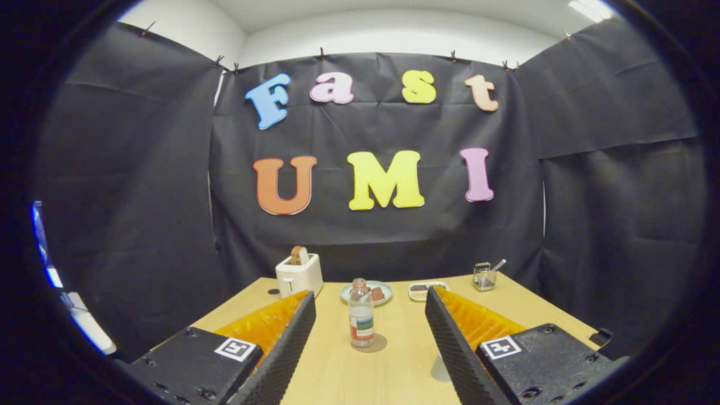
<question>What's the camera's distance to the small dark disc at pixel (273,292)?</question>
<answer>0.823 m.</answer>
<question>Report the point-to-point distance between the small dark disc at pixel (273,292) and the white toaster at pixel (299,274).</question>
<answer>0.221 m.</answer>
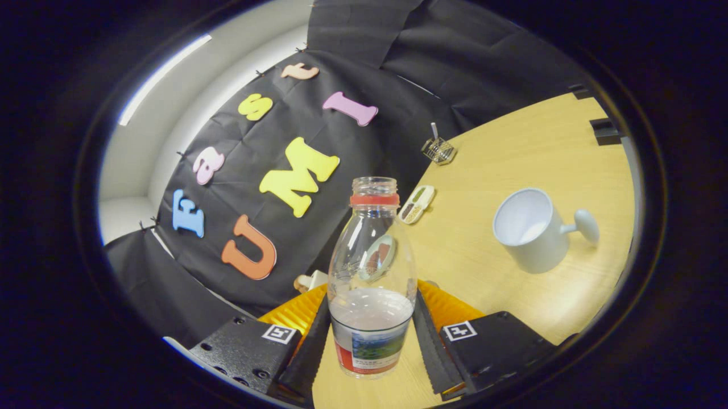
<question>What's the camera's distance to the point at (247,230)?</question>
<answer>0.761 m.</answer>
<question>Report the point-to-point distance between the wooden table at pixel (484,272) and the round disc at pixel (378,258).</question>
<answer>0.231 m.</answer>
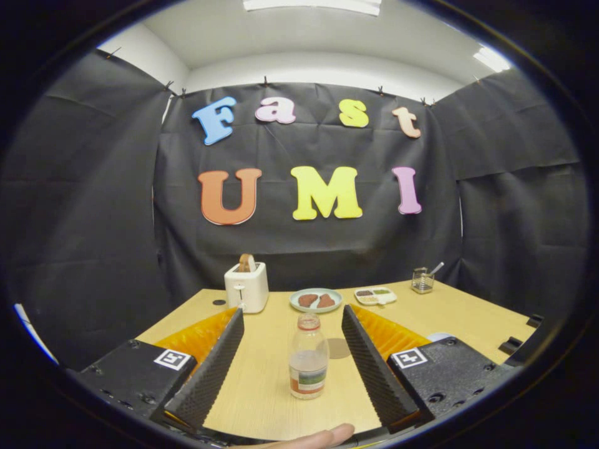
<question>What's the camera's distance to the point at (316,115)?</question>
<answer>0.995 m.</answer>
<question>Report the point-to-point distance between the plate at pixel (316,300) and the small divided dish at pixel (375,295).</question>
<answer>0.228 m.</answer>
